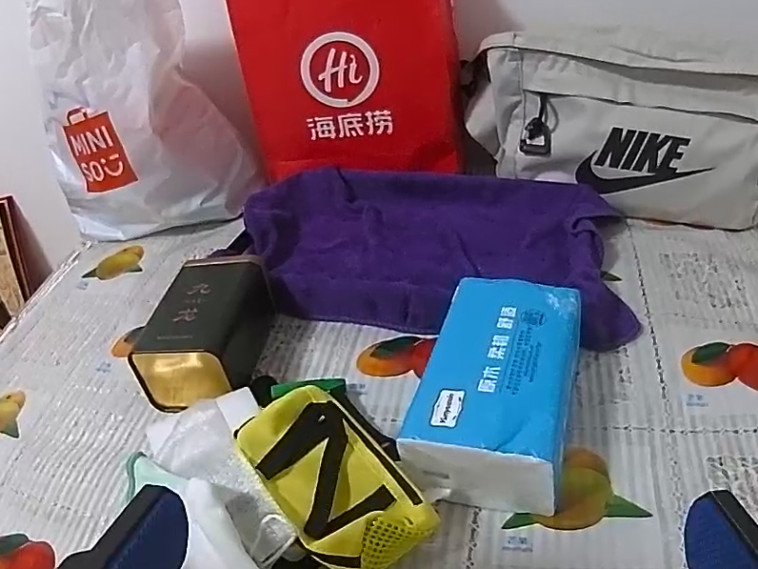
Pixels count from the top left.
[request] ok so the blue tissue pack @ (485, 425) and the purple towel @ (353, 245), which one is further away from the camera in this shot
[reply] the purple towel
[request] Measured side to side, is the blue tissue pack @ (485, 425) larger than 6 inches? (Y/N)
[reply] N
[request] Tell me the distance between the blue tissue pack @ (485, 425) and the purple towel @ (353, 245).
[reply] 31.5 centimeters
